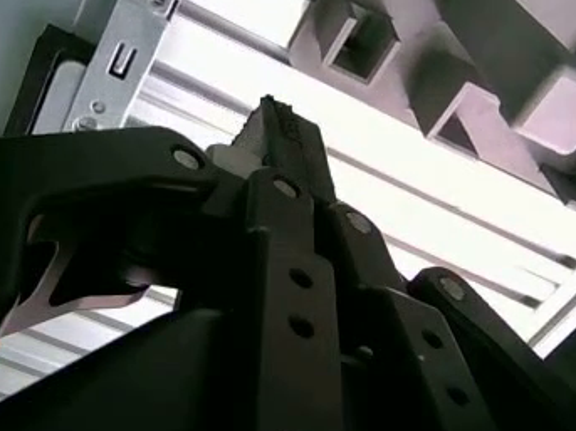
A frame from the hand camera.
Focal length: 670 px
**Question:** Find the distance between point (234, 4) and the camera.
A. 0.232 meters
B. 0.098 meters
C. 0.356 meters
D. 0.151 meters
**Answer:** C

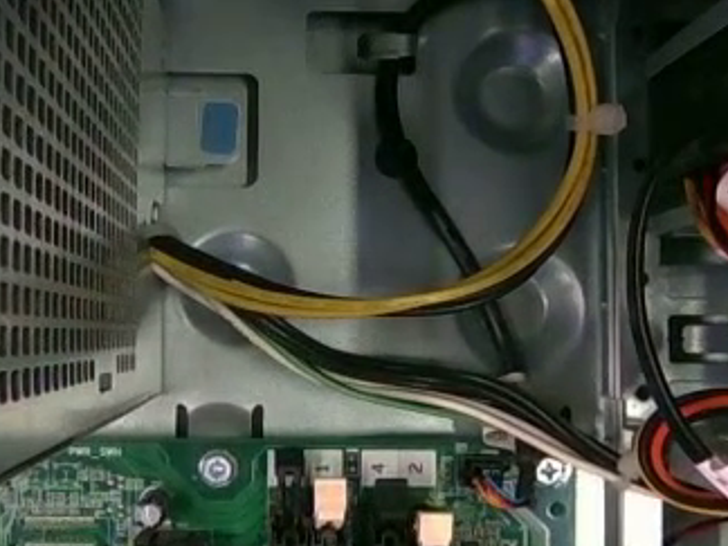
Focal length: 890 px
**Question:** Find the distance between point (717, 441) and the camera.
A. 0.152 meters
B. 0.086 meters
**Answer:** A

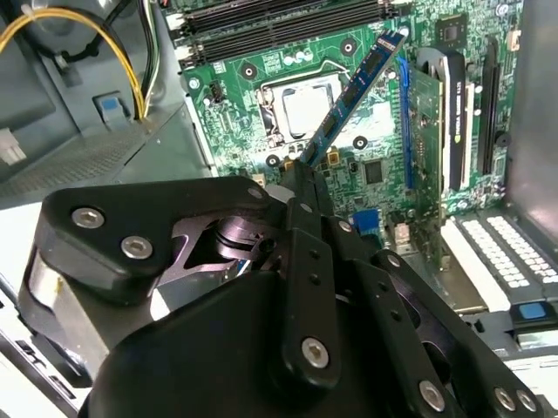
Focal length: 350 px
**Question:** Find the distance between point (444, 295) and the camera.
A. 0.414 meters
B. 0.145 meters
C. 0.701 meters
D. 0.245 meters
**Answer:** D

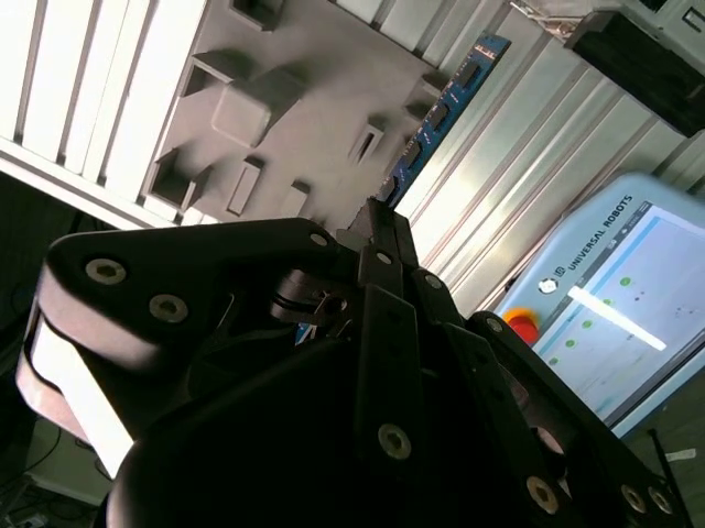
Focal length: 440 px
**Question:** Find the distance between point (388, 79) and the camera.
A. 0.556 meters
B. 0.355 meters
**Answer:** B

